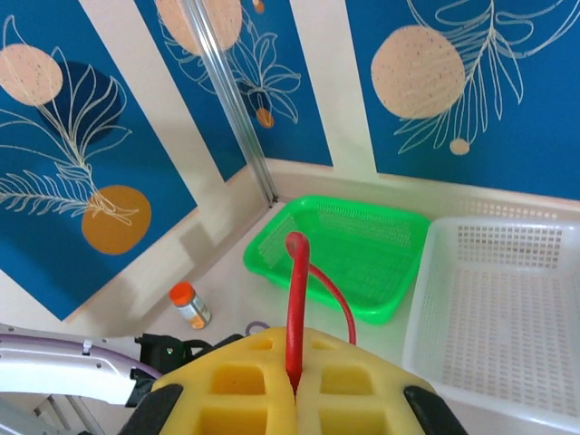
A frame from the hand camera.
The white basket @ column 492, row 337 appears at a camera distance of 58.8cm.
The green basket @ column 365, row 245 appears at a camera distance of 84.0cm.
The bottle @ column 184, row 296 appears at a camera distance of 74.8cm.
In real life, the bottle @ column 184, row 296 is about 11.5cm long.
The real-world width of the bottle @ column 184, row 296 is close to 5.2cm.
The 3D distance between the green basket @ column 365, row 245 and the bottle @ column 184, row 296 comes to 42.4cm.
